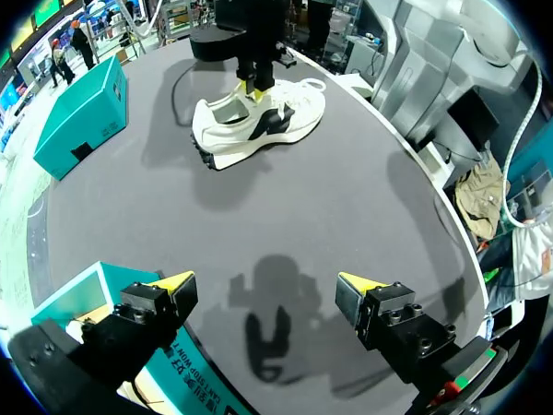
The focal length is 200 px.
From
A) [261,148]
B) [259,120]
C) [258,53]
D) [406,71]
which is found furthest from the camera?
[406,71]

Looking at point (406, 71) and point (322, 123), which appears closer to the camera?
point (322, 123)

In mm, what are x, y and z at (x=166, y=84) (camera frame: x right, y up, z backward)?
(-343, 383, -447)

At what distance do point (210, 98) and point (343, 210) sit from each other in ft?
1.355

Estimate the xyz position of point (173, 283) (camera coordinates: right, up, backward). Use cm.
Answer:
(-5.3, -4.0, -8.6)

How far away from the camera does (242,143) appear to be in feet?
1.041

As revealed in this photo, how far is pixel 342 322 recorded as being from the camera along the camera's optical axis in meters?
0.261

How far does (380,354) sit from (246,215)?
351 mm

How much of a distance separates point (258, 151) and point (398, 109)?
64.3 centimetres

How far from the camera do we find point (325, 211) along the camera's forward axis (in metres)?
0.330

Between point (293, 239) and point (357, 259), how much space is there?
0.379ft

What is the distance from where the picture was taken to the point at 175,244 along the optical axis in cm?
28.6

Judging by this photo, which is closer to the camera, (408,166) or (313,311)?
(313,311)

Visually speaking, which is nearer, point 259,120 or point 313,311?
point 313,311

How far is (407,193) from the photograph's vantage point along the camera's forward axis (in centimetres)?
36.5

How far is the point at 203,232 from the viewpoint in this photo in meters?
0.298

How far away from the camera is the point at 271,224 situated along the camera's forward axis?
31.3 centimetres

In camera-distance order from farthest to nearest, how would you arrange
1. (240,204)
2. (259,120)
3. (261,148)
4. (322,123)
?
(322,123)
(261,148)
(240,204)
(259,120)

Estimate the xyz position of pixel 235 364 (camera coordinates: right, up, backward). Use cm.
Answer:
(-6.2, -24.1, -22.2)

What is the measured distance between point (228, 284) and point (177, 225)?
0.130 meters

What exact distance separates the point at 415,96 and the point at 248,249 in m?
0.770

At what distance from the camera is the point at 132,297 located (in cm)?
5.9

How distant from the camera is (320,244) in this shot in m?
0.307
